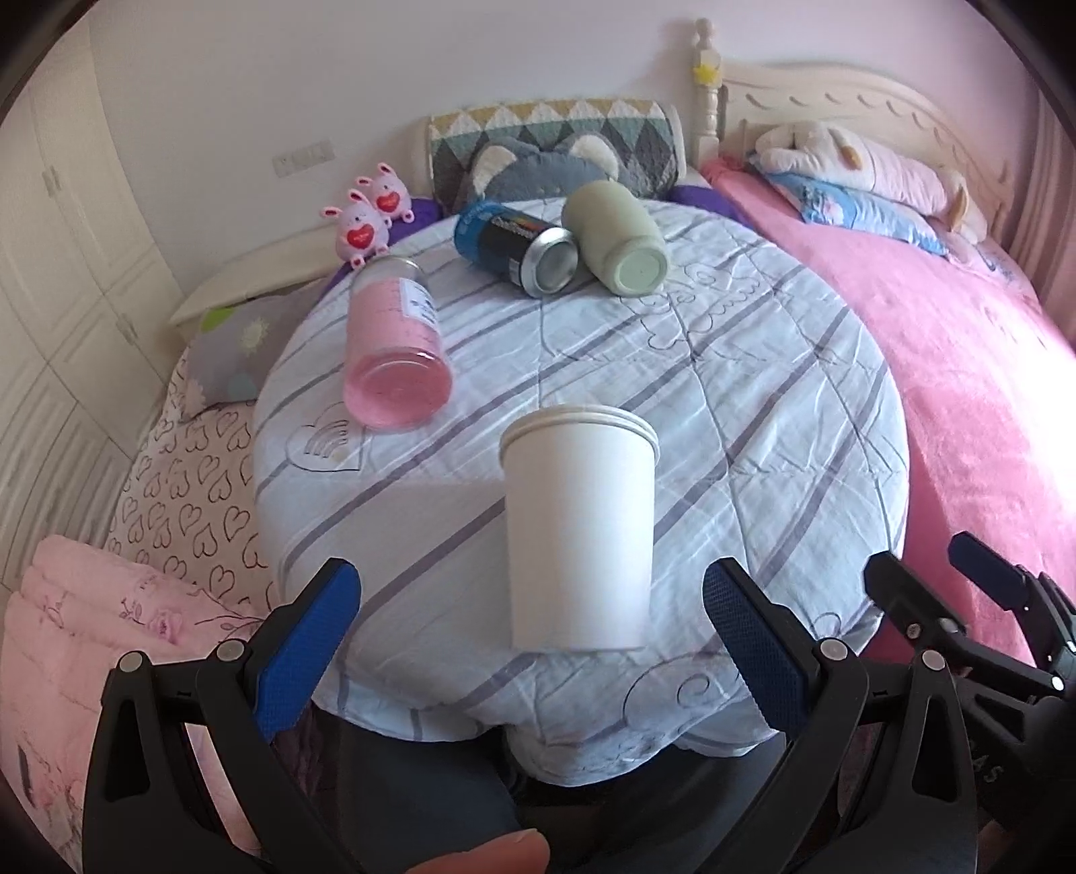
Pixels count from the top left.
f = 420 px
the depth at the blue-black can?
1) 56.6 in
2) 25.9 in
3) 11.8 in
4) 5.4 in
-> 3
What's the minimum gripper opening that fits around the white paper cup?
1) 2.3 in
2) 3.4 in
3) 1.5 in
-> 1
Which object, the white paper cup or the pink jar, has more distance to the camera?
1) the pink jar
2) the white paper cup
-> 1
